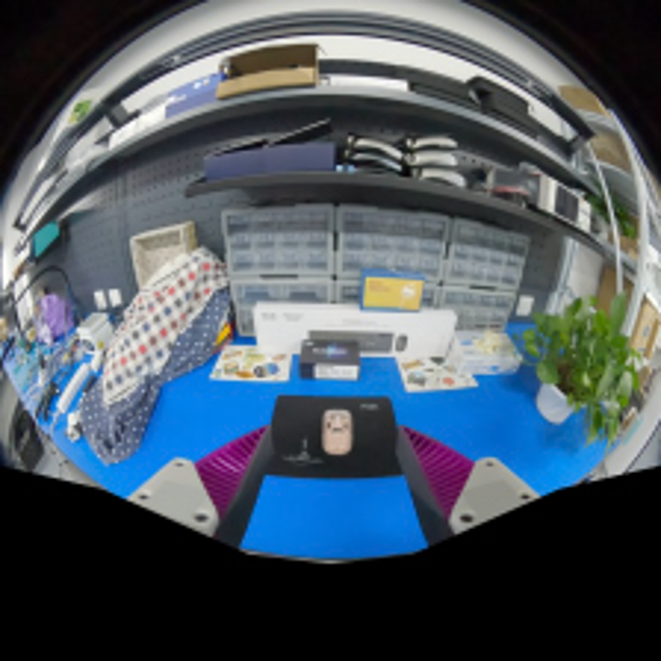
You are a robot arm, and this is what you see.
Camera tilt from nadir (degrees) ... 58
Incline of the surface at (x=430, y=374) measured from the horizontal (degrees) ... 0
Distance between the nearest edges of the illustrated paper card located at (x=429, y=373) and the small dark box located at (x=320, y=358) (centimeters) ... 12
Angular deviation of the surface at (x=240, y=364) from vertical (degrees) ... 89
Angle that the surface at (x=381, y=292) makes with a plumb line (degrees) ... 0
